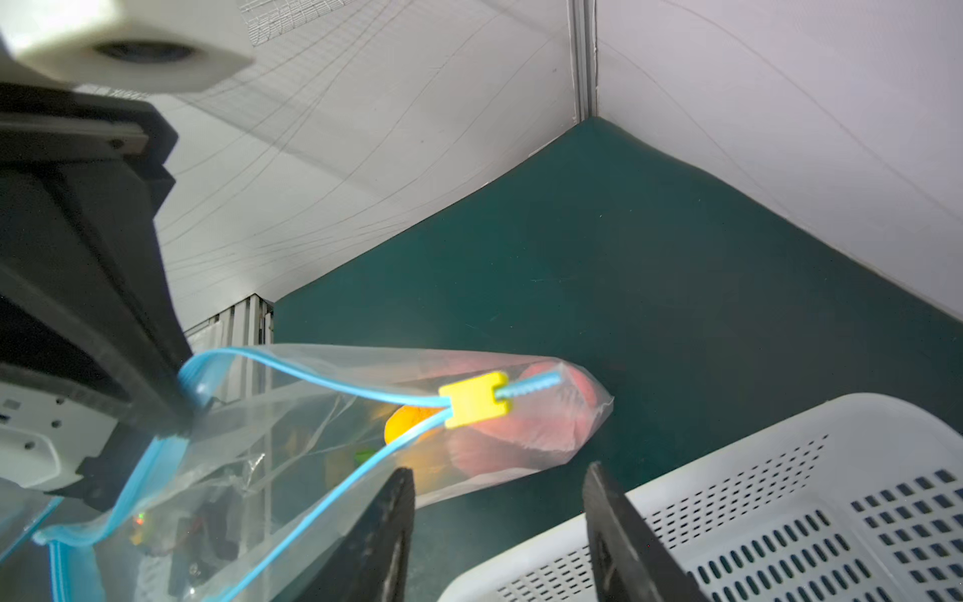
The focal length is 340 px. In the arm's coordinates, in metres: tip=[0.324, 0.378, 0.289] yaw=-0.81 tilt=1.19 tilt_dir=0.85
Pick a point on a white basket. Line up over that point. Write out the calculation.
White basket: at (820, 510)
Where the gripper would land: (546, 559)
Gap right in the picture ≈ 0.217 m
Gap up in the picture ≈ 0.035 m
Picture right, in the arm's axes = (cos(yaw), sin(yaw)) = (cos(-0.81), sin(-0.81)) = (0.689, -0.724)
Picture up, in the arm's axes = (-sin(yaw), cos(yaw)) = (0.724, 0.689)
Move = gap right · picture right + gap up · picture up = 0.217 · (0.689, -0.724) + 0.035 · (0.724, 0.689) = (0.175, -0.133) m
Goal = tip + move = (0.324, 0.378) + (0.175, -0.133) = (0.499, 0.245) m
Length of the move = √(0.175² + (-0.133)²) = 0.220 m
Already lined up (within 0.02 m)? 0.220 ≥ 0.02, so no
